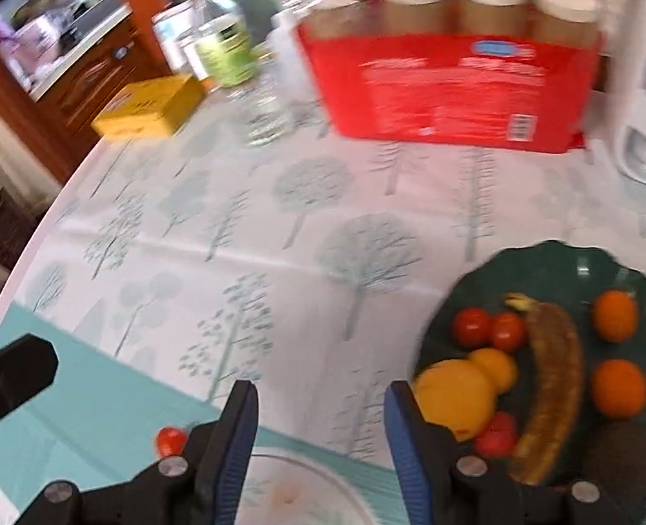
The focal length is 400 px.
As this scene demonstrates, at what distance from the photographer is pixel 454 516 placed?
0.211 ft

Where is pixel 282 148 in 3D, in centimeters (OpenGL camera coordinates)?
(-4.9, 13.9, -46.4)

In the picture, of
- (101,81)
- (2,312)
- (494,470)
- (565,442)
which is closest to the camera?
(494,470)

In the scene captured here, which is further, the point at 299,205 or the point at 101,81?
the point at 101,81

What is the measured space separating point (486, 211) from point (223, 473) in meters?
0.34

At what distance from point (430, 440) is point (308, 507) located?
8.54 inches

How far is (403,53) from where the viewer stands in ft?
1.01

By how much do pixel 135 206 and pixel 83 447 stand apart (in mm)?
308

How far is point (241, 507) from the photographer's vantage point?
25.9 cm

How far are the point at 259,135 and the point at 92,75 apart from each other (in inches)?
48.92

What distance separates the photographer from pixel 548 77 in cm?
28.3

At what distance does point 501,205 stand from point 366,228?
13.4 centimetres

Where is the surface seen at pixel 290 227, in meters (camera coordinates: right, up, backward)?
(-0.032, 0.035, -0.393)

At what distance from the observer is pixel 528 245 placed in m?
0.32

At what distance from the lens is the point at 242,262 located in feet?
1.26

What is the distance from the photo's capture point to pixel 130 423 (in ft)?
1.04

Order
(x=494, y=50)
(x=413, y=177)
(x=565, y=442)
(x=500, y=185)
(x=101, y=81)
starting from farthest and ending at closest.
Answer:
(x=101, y=81) → (x=413, y=177) → (x=500, y=185) → (x=494, y=50) → (x=565, y=442)

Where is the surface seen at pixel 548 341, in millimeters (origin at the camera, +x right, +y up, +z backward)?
(157, -53, -238)

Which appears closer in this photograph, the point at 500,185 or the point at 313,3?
the point at 313,3

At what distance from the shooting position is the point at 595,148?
36.2 cm

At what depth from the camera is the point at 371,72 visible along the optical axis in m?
0.34

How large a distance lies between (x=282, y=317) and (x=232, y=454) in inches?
10.18
